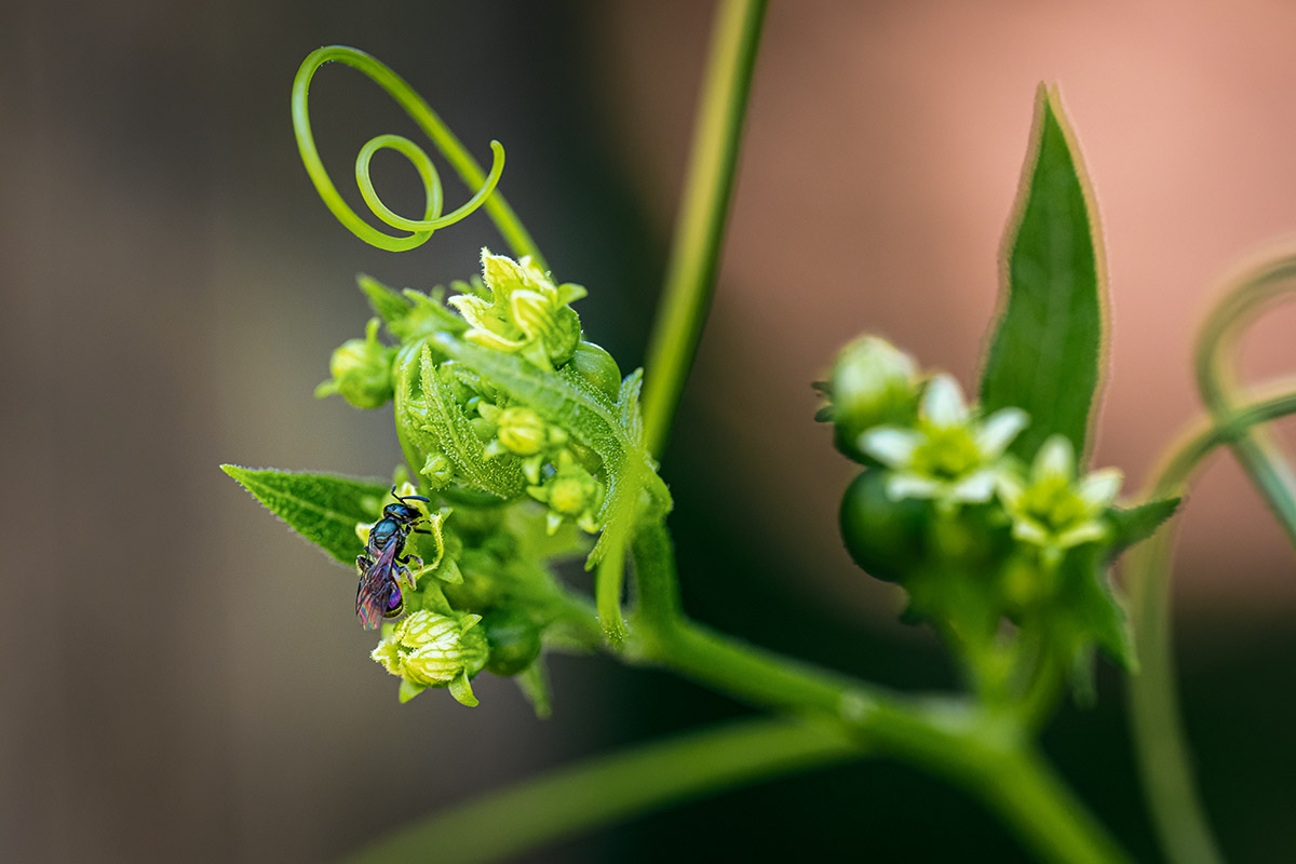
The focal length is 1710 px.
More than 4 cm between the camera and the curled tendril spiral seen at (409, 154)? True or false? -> true
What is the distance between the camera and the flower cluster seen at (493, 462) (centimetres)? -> Somewhere near 7.3 cm.
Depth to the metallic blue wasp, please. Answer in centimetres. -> It's about 7.4 cm away.
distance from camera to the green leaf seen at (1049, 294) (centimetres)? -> It's about 8.8 cm away.
